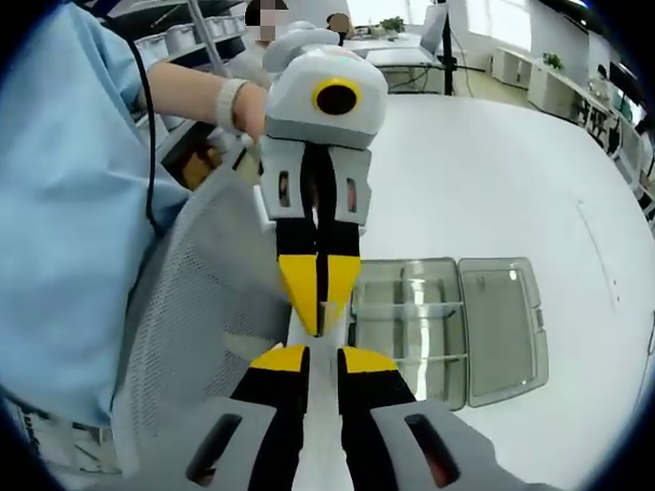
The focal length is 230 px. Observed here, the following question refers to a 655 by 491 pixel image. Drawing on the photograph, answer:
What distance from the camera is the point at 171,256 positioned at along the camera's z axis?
19.8 centimetres

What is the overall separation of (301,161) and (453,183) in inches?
12.12

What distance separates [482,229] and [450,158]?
0.17 m

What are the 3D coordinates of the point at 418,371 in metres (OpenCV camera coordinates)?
(0.099, 0.135, 0.203)

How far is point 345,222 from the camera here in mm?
138

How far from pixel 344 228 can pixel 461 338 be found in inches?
6.57

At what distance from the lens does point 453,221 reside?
0.30m

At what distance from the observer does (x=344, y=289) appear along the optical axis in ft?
0.41

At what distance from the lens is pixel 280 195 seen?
133 millimetres

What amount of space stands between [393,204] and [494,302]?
0.676 feet

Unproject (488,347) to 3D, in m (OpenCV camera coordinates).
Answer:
(0.167, 0.105, 0.174)

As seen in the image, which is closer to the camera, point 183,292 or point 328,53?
point 328,53

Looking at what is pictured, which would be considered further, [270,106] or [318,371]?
[318,371]

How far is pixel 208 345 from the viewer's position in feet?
0.74

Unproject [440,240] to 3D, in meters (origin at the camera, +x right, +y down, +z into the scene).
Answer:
(0.155, -0.007, 0.286)

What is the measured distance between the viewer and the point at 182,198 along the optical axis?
213 mm

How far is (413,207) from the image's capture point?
12.79 inches

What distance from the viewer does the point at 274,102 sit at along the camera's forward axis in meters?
0.11

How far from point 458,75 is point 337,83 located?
4.03 meters

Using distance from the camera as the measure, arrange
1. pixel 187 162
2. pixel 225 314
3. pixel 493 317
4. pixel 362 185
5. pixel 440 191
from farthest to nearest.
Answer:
pixel 187 162, pixel 440 191, pixel 225 314, pixel 493 317, pixel 362 185

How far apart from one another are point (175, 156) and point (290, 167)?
1645mm

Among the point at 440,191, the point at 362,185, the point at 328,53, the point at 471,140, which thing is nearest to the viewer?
the point at 328,53

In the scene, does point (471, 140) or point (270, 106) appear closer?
point (270, 106)
